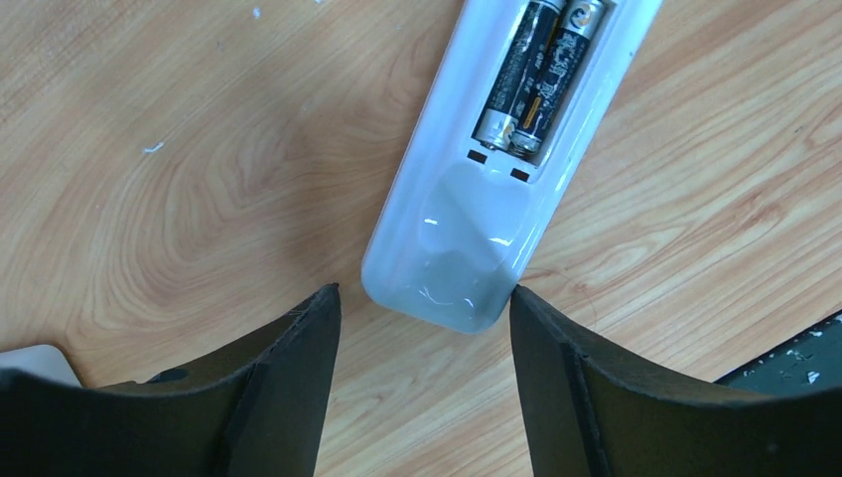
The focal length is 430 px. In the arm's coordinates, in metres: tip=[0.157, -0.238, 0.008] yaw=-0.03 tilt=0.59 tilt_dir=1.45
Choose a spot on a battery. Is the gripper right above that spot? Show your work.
Battery: at (506, 99)
Going straight down, the gripper lands at: (424, 292)
Error right in the picture ≈ 0.020 m
Error up in the picture ≈ 0.064 m
Picture right, in the arm's axes = (cos(yaw), sin(yaw)) = (cos(-0.03), sin(-0.03)) = (1.000, -0.030)
Picture up, in the arm's axes = (-sin(yaw), cos(yaw)) = (0.030, 1.000)
Move = error right × picture right + error up × picture up = 0.020 × (1.000, -0.030) + 0.064 × (0.030, 1.000) = (0.022, 0.063) m
Target = tip + move = (0.157, -0.238) + (0.022, 0.063) = (0.179, -0.175) m
Distance to move = √(0.022² + 0.063²) = 0.067 m
Lined up (within 0.02 m)? 0.067 ≥ 0.02, so no
